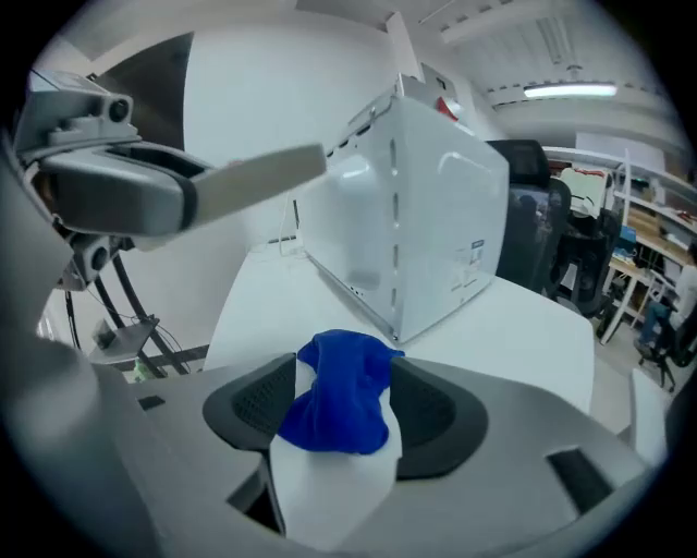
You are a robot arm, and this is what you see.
What's the distance from my viewpoint to point (411, 255) in centimeters?
Answer: The depth is 13.6 cm.
What's the distance from my viewpoint to point (415, 292) in centimeters?
Answer: The depth is 15.5 cm.
What's the distance from my viewpoint to point (440, 137) in centimeters?
Answer: The depth is 10.7 cm.
What's the distance from my viewpoint to point (230, 296) in centimeters?
Answer: The depth is 35.1 cm.
What's the distance from my viewpoint to point (472, 245) in centimeters?
Answer: The depth is 18.0 cm.
